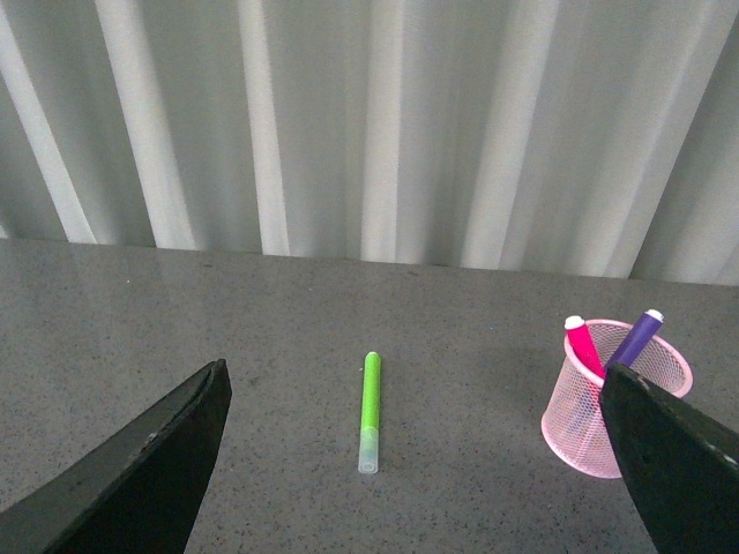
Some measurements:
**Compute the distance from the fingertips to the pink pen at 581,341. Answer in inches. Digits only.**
12.1

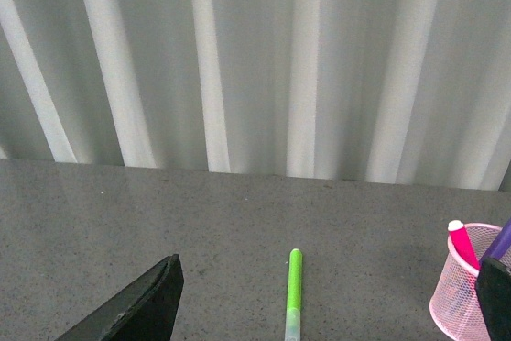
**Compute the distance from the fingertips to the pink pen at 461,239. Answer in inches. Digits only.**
12.2

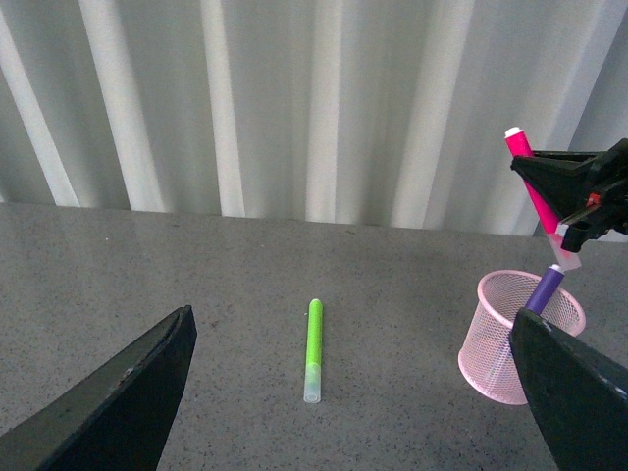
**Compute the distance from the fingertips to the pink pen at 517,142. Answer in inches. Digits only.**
11.0

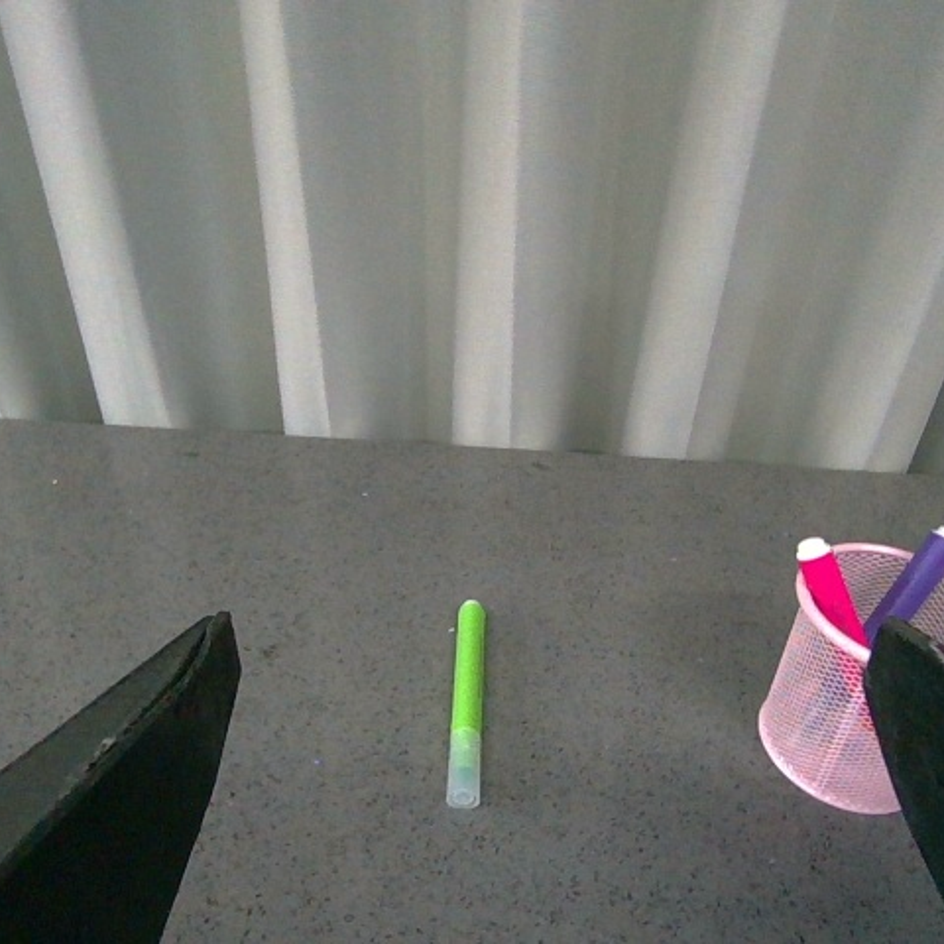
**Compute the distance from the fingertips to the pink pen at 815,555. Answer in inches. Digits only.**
12.3

